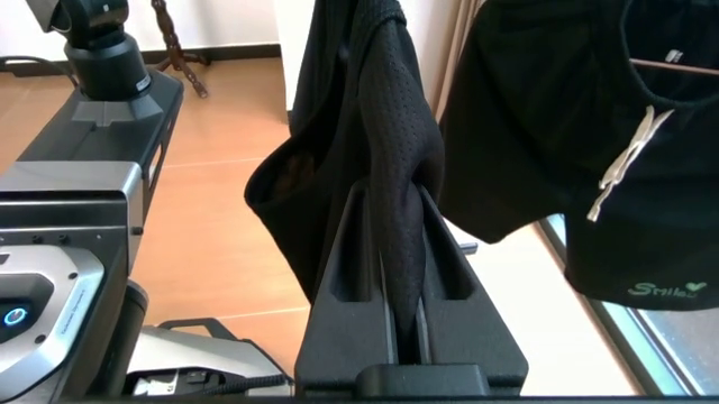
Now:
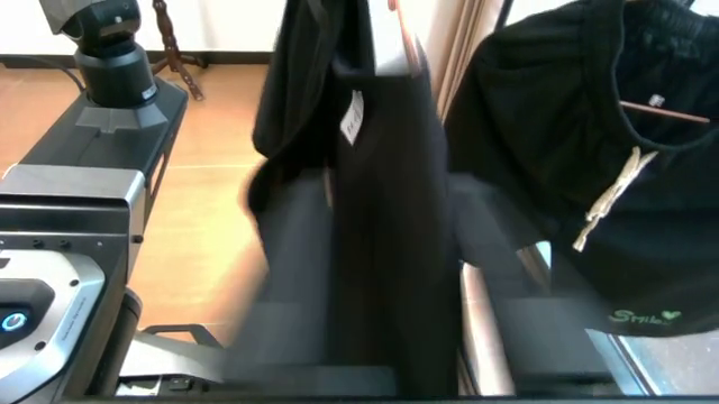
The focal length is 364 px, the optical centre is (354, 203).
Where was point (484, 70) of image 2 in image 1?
[484, 35]
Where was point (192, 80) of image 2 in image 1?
[196, 77]
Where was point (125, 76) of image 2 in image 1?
[117, 68]
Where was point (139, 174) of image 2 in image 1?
[136, 165]
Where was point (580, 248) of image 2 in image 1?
[594, 219]
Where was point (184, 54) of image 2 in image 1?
[187, 52]
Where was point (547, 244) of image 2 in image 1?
[560, 216]
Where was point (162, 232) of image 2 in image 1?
[173, 230]
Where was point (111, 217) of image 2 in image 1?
[109, 209]
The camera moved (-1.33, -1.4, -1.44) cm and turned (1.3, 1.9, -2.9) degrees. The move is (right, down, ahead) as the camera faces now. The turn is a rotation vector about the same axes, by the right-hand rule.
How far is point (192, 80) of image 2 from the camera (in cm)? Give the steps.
Match in image 1: (196, 77)
Lens distortion: small
With the camera's turn undone = (196, 77) rotated by (-1.3, -1.9, 2.9) degrees = (189, 76)
Parallax in y = 76 - 80 = -4 px, too small to triangulate
Estimated depth: about 213.3 cm
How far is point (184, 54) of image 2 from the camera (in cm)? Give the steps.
Match in image 1: (187, 52)
Lens distortion: small
With the camera's turn undone = (187, 52) rotated by (-1.3, -1.9, 2.9) degrees = (182, 51)
Parallax in y = 51 - 54 = -3 px, too small to triangulate
Estimated depth: about 230.5 cm
